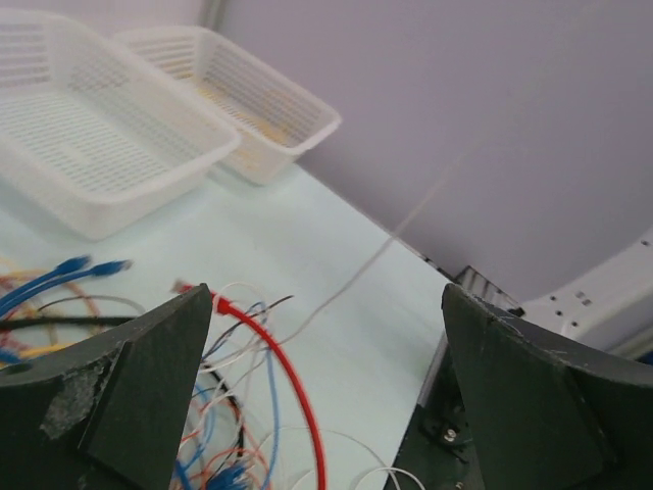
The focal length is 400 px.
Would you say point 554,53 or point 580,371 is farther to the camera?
point 554,53

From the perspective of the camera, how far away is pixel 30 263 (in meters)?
0.41

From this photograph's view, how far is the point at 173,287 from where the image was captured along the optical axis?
466mm

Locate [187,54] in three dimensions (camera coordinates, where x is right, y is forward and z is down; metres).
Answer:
(-0.281, 0.777, -0.380)

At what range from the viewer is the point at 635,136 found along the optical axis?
600mm

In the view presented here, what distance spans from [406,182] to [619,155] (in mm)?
349

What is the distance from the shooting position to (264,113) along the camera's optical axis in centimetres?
82.3

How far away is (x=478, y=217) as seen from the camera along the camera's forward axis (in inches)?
29.94

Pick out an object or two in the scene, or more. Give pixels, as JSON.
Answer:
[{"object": "red cable", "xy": [297, 383]}]

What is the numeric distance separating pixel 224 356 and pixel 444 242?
529mm

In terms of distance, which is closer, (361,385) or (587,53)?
(361,385)

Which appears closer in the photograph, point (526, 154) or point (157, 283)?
point (157, 283)

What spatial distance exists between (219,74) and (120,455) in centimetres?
85.8

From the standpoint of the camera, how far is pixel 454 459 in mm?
467

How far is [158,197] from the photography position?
1.610 feet

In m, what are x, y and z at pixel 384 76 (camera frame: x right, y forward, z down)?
(0.099, 0.728, -0.315)

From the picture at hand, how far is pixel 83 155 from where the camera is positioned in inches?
21.25

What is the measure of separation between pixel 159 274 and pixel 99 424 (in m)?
0.42
